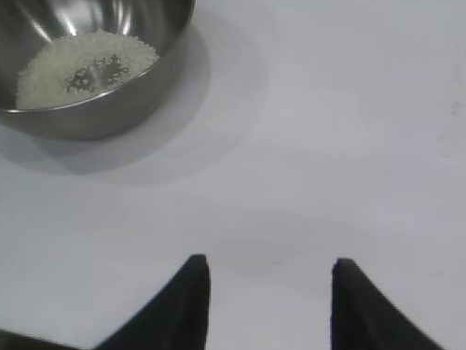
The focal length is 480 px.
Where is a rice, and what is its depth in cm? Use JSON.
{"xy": [84, 66], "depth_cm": 43.1}
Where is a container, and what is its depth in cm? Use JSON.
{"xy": [87, 41], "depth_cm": 44.4}
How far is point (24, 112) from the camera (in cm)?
31.5
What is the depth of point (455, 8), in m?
0.470
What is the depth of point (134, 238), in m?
0.349
